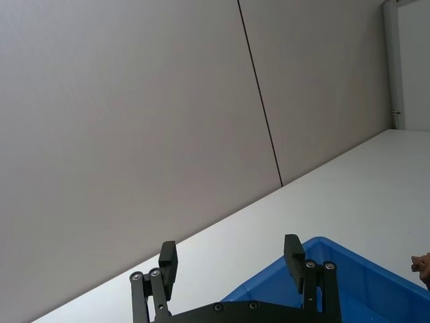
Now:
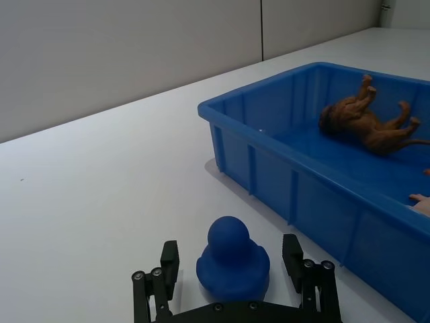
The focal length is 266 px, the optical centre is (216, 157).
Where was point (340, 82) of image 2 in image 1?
[340, 261]
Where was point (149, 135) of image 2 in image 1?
[177, 304]
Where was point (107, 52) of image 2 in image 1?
[143, 215]
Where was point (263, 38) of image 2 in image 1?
[279, 166]
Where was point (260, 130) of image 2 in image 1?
hidden
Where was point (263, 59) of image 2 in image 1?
[281, 184]
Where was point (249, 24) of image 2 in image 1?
[264, 160]
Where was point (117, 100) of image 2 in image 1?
[153, 251]
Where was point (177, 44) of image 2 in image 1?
[201, 193]
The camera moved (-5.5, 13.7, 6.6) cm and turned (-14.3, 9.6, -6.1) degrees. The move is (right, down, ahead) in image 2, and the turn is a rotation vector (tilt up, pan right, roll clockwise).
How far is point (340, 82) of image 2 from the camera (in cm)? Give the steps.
In image 1: (340, 261)
Lens distortion: small
Corrected for the turn = (340, 261) rotated by (14.3, -9.6, 6.1) degrees = (276, 195)
Shift in y = 195 − 82 = 113 px
Pixels from centre = 195 − 157 = 38 px
Depth = (focal length × move down − pixels from centre × move ahead) ÷ shift = (266 × 13.7 − 38 × 6.6) ÷ 113 = (3644.2 − 250.8) ÷ 113 = 3393.4 ÷ 113 = 30.0 cm
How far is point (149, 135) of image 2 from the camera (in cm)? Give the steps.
In image 1: (177, 304)
Lens distortion: small
Corrected for the turn = (177, 304) rotated by (14.3, -9.6, 6.1) degrees = (124, 224)
Shift in y = 224 − 135 = 89 px
Pixels from centre = 224 − 157 = 67 px
Depth = (focal length × move down − pixels from centre × move ahead) ÷ shift = (266 × 13.7 − 67 × 6.6) ÷ 89 = (3644.2 − 442.2) ÷ 89 = 3202 ÷ 89 = 36.0 cm
